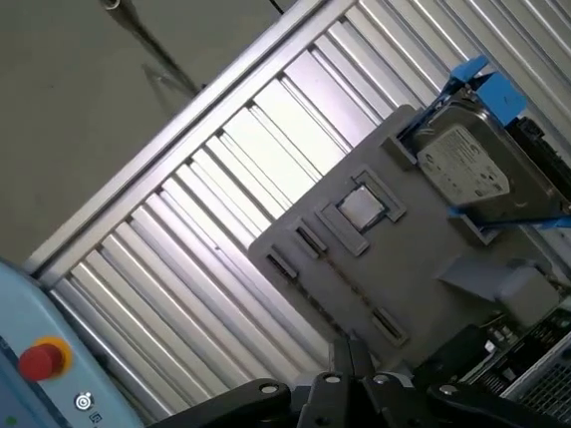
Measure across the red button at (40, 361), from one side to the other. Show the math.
Real size: about 2.7 cm
Edges: (37, 346), (45, 378)
Size in pixels = sqrt((45 - 37)^2 + (378 - 346)^2) = 33 px
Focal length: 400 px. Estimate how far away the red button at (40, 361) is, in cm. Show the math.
Distance from the camera = focal length * real size / size in pixels = 400 * 2.7 / 33 = 32.7 cm
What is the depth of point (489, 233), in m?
0.336
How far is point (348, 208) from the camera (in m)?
0.362
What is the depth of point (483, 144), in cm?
24.4
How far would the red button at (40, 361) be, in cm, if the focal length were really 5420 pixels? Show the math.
Distance from the camera = focal length * real size / size in pixels = 5420 * 2.7 / 33 = 443.5 cm
